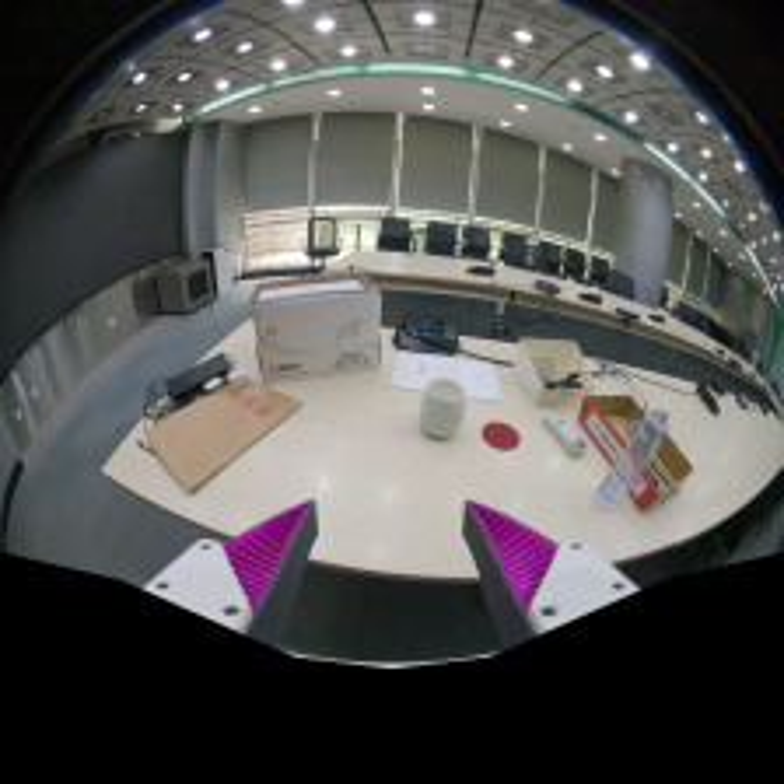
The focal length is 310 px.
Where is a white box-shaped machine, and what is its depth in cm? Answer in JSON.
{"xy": [316, 334], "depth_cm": 72.1}
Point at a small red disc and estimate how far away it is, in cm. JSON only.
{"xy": [502, 439], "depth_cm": 63.9}
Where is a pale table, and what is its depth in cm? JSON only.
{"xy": [369, 491], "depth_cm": 51.1}
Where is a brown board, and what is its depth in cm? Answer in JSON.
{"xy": [218, 432], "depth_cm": 58.5}
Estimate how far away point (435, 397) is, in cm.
58.0
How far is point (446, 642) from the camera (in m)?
0.828
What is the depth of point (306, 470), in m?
0.537
